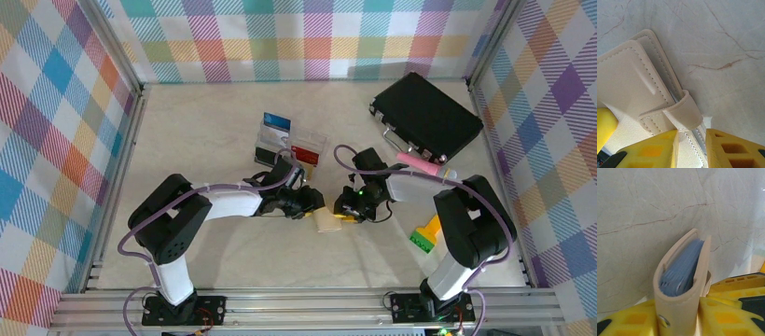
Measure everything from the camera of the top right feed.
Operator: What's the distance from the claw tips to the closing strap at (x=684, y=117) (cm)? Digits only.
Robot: 1.9
